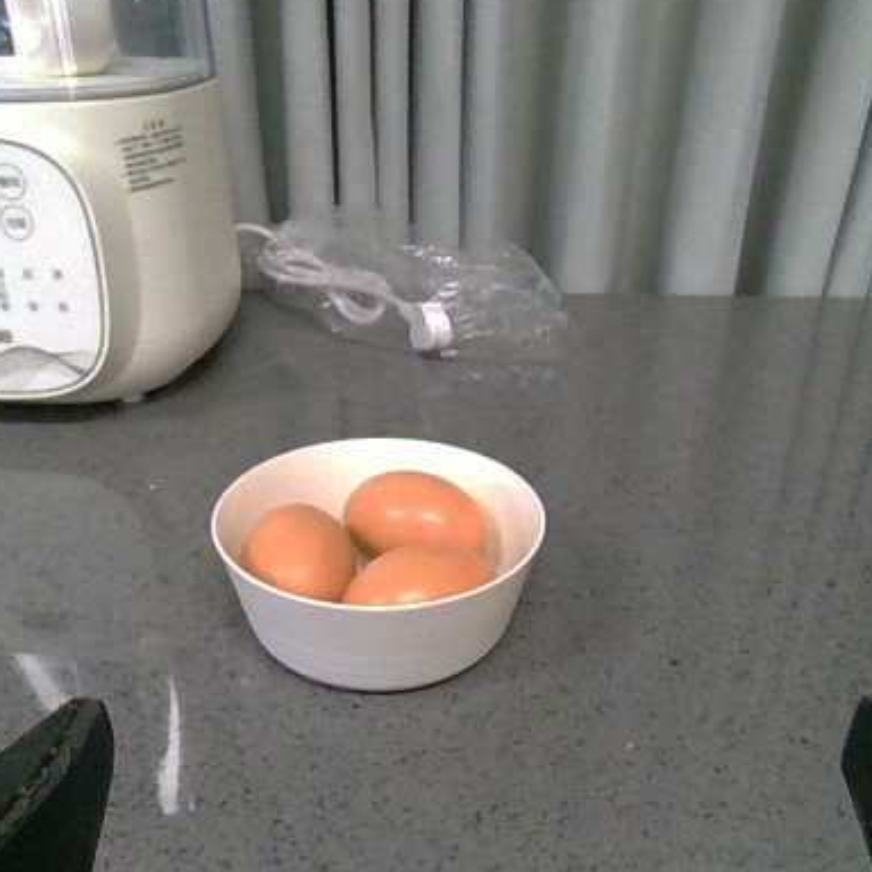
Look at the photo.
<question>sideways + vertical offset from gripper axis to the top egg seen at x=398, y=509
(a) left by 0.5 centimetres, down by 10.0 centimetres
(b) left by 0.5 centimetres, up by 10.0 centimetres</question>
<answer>a</answer>
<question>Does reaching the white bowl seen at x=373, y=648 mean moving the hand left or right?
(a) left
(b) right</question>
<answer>a</answer>
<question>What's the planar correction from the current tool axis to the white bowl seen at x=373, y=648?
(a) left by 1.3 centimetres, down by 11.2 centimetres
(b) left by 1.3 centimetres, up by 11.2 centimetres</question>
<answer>a</answer>
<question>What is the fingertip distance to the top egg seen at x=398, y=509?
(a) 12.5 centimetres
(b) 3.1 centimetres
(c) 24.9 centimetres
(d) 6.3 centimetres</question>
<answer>c</answer>
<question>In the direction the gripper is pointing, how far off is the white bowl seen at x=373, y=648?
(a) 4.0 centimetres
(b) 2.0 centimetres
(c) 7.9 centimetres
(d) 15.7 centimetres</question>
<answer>d</answer>
